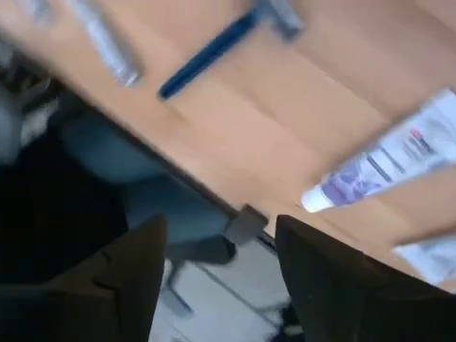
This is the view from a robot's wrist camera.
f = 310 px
Which side would I find the cap at pixel (315, 200) on relative to my fingers, left or right?
A: left
B: right
-> B
From the wrist camera view, is the tube at pixel (442, 137) on the gripper's left side?
A: Yes
B: No
-> B
Measured only along the gripper's pointing direction, how far away from the fingertips is the tube at pixel (442, 137)?
A: 11.9 centimeters
B: 24.8 centimeters
C: 5.7 centimeters
D: 2.7 centimeters
-> C
Work out whether, in its camera frame, the gripper shifts up or down to point straight at the tube at pixel (442, 137).
A: down
B: up
-> B
